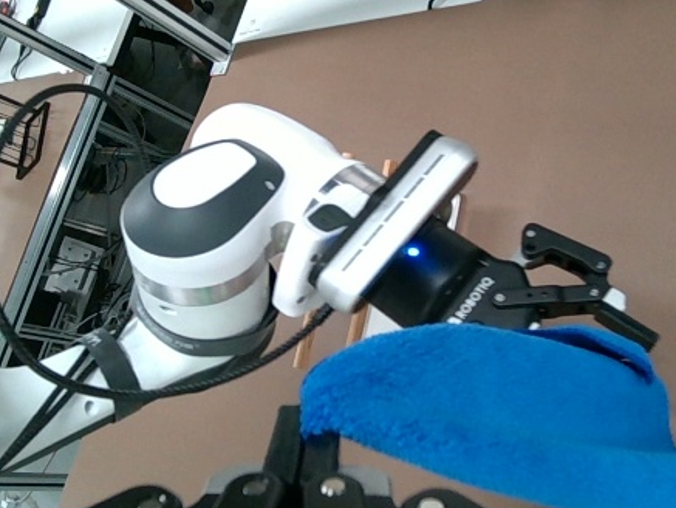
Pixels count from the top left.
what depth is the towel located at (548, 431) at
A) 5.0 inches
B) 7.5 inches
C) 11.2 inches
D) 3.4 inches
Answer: B
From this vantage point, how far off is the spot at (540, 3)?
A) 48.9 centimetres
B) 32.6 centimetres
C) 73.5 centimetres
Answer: C
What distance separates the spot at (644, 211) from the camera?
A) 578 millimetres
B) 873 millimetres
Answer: A
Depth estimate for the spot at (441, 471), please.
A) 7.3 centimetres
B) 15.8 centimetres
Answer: B
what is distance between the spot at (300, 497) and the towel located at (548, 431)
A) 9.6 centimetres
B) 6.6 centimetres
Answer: A
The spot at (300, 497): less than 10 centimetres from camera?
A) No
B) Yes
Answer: A
